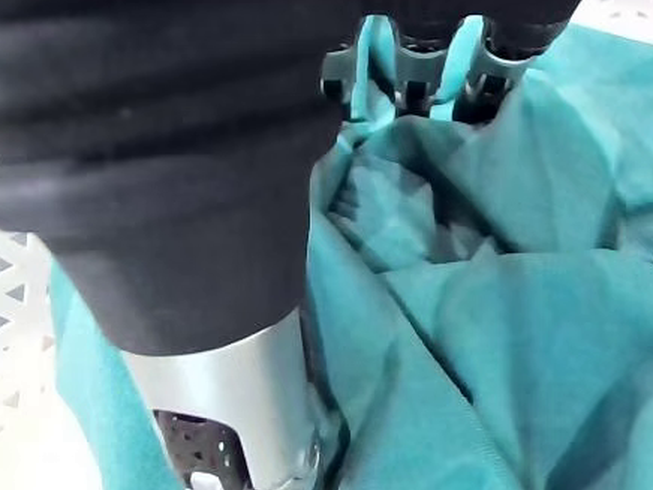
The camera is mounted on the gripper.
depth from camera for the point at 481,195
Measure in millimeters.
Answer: Its depth is about 126mm.
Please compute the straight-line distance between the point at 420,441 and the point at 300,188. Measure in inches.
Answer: About 2.4in, straight-line.
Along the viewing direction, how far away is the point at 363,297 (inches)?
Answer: Roughly 4.2in.
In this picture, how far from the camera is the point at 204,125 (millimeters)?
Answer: Roughly 51mm.
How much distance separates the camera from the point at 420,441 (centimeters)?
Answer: Estimated at 9.3cm.
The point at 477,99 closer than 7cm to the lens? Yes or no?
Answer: No.
